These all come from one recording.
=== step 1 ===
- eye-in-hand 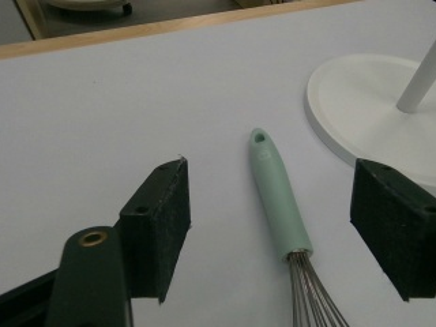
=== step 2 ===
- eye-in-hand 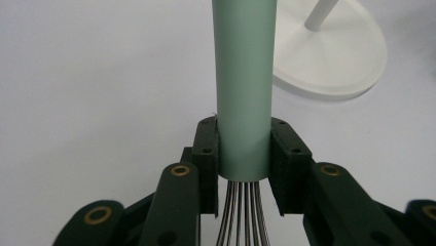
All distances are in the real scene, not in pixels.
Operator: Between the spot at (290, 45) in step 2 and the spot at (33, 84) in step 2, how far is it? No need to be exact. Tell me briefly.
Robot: Around 270 millimeters, point to point.
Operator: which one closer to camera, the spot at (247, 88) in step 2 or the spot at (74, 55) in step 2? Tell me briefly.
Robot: Closer: the spot at (247, 88) in step 2
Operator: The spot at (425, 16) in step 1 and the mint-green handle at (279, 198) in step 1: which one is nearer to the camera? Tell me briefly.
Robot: Going with the mint-green handle at (279, 198) in step 1.
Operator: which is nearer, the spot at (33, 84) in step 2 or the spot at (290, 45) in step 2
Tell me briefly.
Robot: Pretty sure it's the spot at (33, 84) in step 2.
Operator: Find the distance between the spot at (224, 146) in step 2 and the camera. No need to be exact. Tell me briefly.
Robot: About 91 millimeters from the camera.
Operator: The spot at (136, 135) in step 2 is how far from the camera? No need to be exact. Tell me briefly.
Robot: Depth: 198 millimeters.
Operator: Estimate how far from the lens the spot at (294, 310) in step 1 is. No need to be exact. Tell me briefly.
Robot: Close to 167 millimeters.
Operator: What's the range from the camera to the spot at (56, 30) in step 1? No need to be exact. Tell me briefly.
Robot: Maybe 1598 millimeters.
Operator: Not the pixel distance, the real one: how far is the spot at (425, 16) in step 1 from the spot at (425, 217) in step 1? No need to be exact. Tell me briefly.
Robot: Best guess: 559 millimeters.
